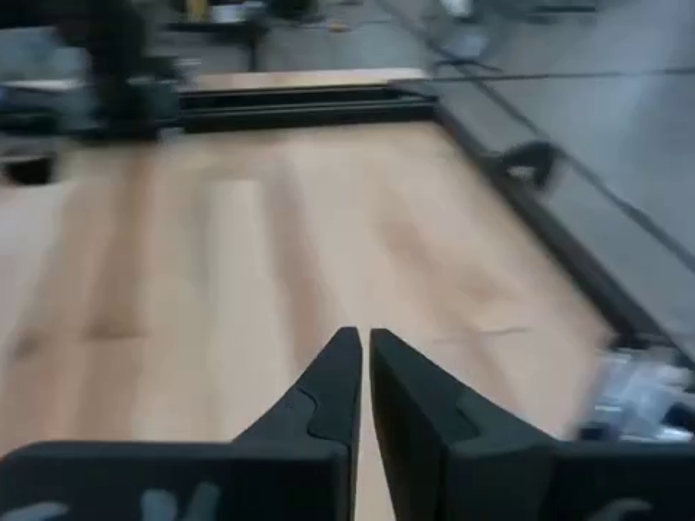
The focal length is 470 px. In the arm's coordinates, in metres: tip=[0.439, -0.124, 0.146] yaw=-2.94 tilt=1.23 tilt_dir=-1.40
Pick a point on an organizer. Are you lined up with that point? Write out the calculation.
Organizer: pixel (637, 394)
Going straight down, the gripper lands: below the image
Offset right in the image ~ 0.103 m
Offset up in the image ~ 0.022 m
Image right, in the arm's axes = (cos(yaw), sin(yaw)) = (cos(-2.94), sin(-2.94)) = (-0.980, -0.200)
Image up, in the arm's axes = (-sin(yaw), cos(yaw)) = (0.200, -0.980)
Move = offset right * image right + offset up * image up = 0.103 * (-0.980, -0.200) + 0.022 * (0.200, -0.980) = (-0.097, -0.042) m
Target = tip + move = (0.439, -0.124) + (-0.097, -0.042) = (0.342, -0.166) m
Length of the move = sqrt((-0.097)**2 + (-0.042)**2) = 0.106 m
Lined up (within 0.02 m)? 0.106 >= 0.02, so no
